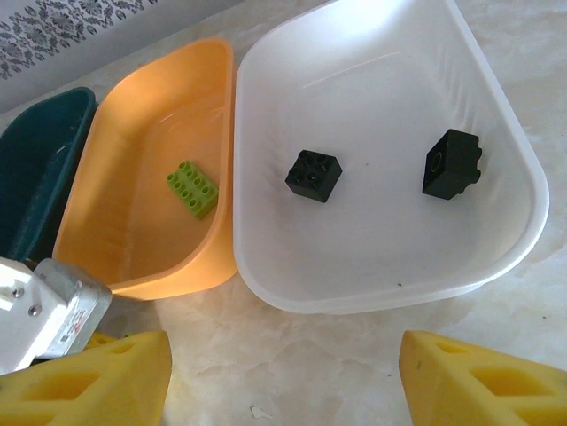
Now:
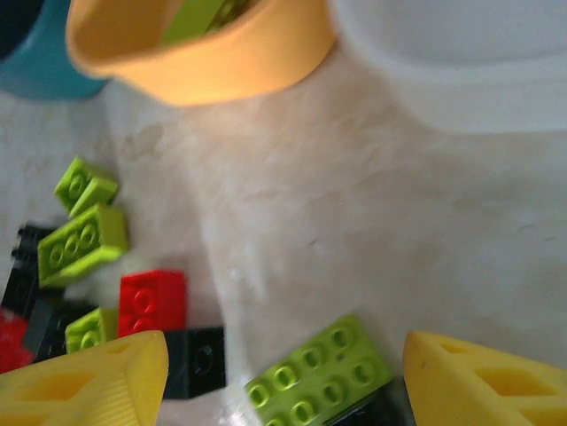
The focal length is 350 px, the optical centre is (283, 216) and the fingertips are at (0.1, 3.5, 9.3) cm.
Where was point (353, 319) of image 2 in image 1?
out of view
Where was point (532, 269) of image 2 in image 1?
[397, 407]
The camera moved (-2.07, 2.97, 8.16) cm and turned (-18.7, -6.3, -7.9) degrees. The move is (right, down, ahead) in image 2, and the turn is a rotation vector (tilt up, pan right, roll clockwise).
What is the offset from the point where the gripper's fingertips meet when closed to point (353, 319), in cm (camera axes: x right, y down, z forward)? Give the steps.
In image 1: out of view, so can't triangulate
Depth ~ 15.4 cm
Right of the camera = (x - centre x) * depth / focal length = (353 - 283) * 15.4 / 350 = 3.1 cm
Down from the camera = (y - centre y) * depth / focal length = (319 - 216) * 15.4 / 350 = 4.5 cm
Offset = (right, down, depth) - fingertips = (3.1, 4.5, 15.4) - (0.1, 3.5, 9.3) = (3.0, 1.0, 6.1) cm
Would closing now pinch that exact spot? no
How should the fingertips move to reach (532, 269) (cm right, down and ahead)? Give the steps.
In image 1: (397, 407)
Lens distortion: small
Corrected for the turn = (397, 407) rotated by (18.7, 6.3, 7.9) degrees = (407, 296)
Disparity in x = 407 - 532 = -125 px
Pixels from centre = 407 - 283 = 124 px
Depth = (focal length * move right - pixels from centre * move ahead) / disparity = (350 * (-2.07) - 124 * 8.16) / (-125) = (-724.5 - 1011.84) / (-125) = -1736.34 / (-125) = 13.9 cm
Right of the camera = (x - centre x) * depth / focal length = (532 - 283) * 13.9 / 350 = 9.9 cm
Down from the camera = (y - centre y) * depth / focal length = (269 - 216) * 13.9 / 350 = 2.1 cm
Offset = (right, down, depth) - fingertips = (9.9, 2.1, 13.9) - (0.1, 3.5, 9.3) = (9.8, -1.4, 4.6) cm
Would closing now pinch that exact spot? no
